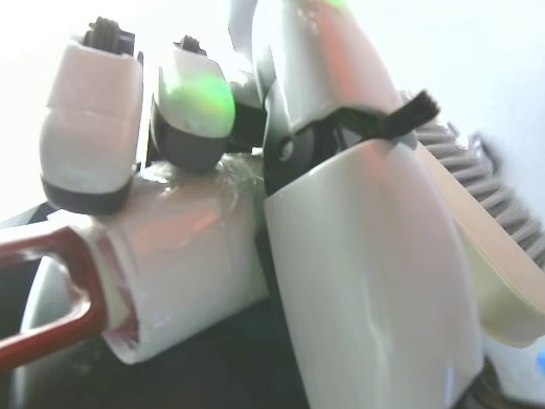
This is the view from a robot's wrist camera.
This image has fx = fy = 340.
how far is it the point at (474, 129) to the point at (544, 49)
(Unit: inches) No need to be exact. I get 3 in.
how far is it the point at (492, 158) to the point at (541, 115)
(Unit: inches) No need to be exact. I get 2 in.
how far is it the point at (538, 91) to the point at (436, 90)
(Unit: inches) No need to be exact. I get 4 in.
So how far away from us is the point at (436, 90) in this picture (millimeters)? Approximately 312 mm.
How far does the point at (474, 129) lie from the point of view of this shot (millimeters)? Its depth is about 288 mm.
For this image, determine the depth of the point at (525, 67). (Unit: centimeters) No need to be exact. Looks like 23 cm.
